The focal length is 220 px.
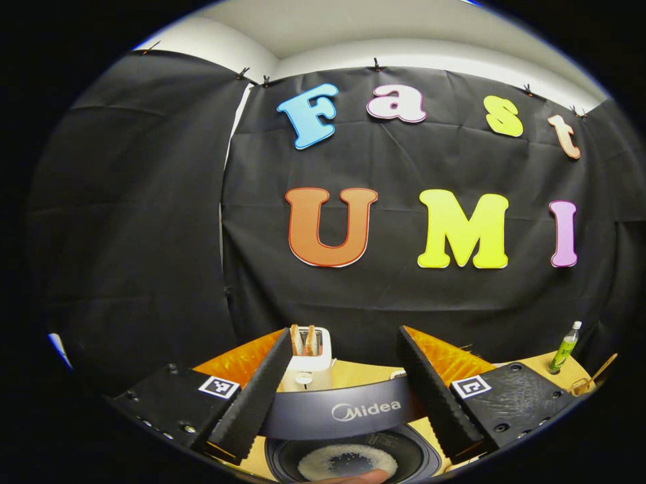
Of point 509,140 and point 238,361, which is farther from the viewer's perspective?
point 509,140

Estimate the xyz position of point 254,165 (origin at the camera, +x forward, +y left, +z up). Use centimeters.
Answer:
(79.4, 28.7, 34.9)

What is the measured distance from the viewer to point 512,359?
50.5 cm

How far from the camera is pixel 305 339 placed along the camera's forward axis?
19.75 inches

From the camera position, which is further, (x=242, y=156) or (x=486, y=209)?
(x=242, y=156)

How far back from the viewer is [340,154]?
72.9 cm

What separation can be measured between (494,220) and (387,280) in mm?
475

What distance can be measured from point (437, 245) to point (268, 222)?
23.90 inches

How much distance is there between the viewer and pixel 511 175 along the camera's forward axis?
0.542 meters

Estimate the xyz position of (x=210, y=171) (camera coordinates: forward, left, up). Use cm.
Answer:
(72.8, 45.9, 31.3)

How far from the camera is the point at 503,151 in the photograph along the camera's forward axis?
21.10 inches

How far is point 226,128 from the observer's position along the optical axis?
751 mm

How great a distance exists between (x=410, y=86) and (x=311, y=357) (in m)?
1.141

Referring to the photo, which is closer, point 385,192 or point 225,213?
point 385,192

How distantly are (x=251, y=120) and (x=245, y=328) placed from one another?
103.4 cm

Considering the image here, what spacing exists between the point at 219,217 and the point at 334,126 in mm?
607

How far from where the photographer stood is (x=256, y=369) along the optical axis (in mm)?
83

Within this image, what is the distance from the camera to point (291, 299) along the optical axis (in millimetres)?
740

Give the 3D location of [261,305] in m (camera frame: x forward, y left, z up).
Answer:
(0.782, 0.246, -0.278)

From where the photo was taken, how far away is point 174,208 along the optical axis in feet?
2.058

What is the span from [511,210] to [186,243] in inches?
47.27
